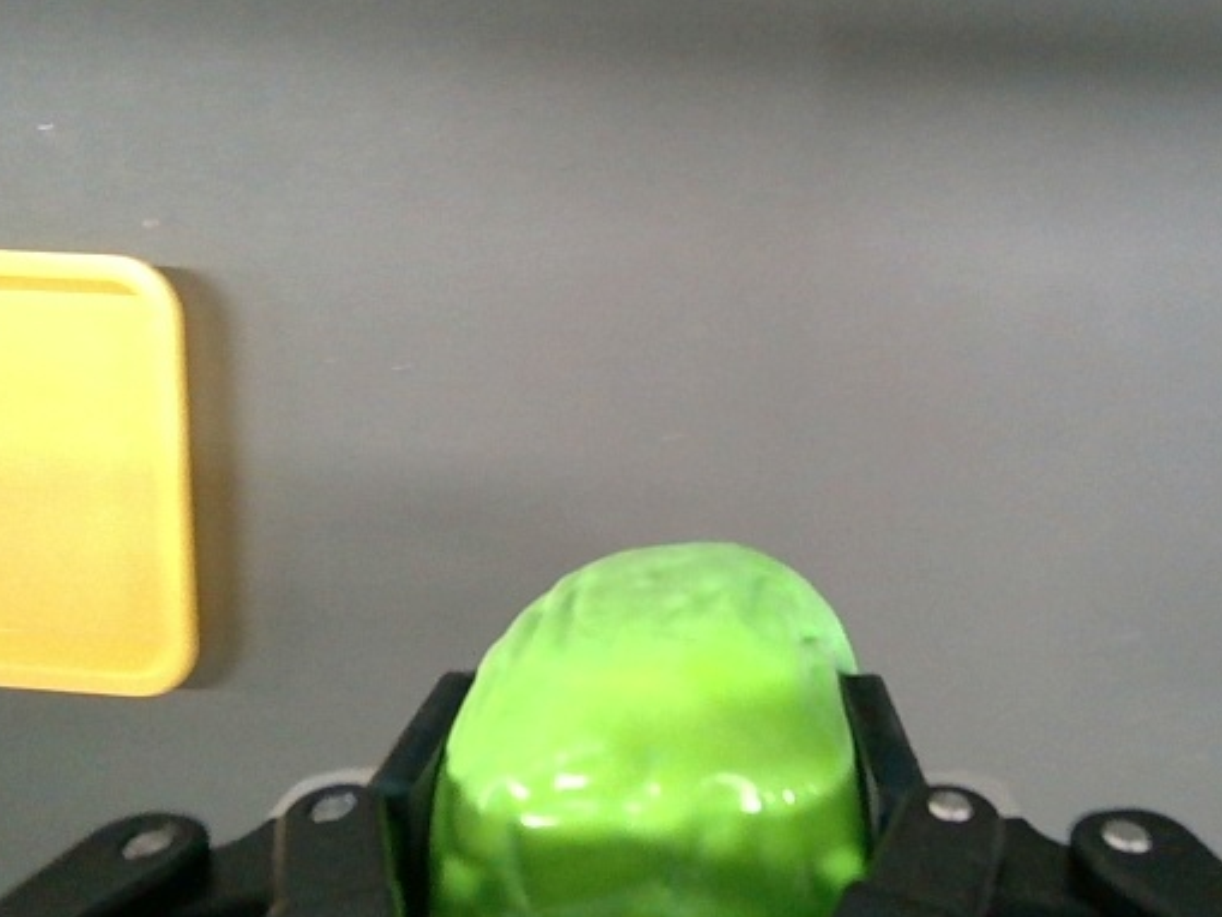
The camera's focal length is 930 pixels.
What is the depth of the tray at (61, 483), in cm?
57.3
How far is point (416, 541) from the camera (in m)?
0.552
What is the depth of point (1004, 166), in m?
0.500
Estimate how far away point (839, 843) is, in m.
0.118
